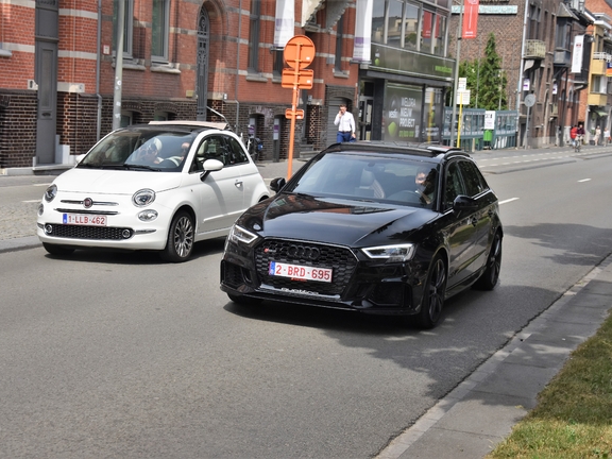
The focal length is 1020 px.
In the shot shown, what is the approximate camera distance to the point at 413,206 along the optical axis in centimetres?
946

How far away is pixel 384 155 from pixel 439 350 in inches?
104

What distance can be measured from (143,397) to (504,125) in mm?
63466

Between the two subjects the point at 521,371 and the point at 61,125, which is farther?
the point at 61,125

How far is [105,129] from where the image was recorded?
2630 cm

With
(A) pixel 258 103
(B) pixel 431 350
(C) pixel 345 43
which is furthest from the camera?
(C) pixel 345 43

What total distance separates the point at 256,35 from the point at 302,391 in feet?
93.8

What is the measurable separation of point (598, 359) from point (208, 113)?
2562cm

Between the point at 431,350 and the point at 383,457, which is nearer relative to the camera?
the point at 383,457

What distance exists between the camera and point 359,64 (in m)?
41.7

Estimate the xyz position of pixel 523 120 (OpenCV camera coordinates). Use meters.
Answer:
(16.31, -8.18, 76.99)

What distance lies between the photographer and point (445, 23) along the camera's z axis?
5365 cm

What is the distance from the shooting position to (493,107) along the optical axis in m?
71.9

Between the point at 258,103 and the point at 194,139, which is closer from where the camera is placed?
the point at 194,139

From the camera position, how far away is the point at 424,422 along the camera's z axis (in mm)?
6139

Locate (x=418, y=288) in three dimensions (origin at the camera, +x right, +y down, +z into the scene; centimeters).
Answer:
(93, 49, 848)

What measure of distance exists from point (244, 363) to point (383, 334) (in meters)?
1.76

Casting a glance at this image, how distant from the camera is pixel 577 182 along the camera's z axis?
34.0 meters

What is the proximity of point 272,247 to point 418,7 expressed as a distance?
4224 cm

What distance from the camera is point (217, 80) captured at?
105 feet

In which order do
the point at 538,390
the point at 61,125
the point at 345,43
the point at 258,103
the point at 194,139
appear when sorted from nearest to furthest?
the point at 538,390 < the point at 194,139 < the point at 61,125 < the point at 258,103 < the point at 345,43

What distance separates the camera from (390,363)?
7.58 metres

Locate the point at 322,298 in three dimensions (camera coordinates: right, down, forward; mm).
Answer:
(135, 561, 8383)
